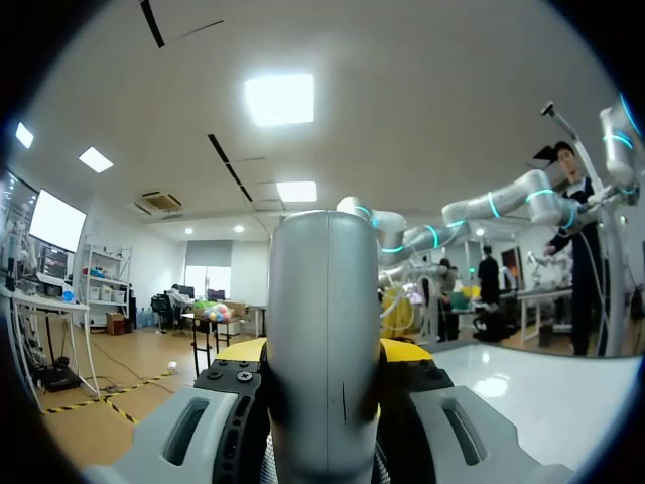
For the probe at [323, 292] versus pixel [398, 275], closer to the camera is the probe at [323, 292].
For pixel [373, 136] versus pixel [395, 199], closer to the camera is pixel [373, 136].
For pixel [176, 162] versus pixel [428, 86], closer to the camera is pixel [428, 86].
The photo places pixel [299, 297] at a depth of 8 centimetres.
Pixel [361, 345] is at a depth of 7 centimetres.
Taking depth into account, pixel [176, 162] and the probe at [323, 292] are 313 centimetres apart.
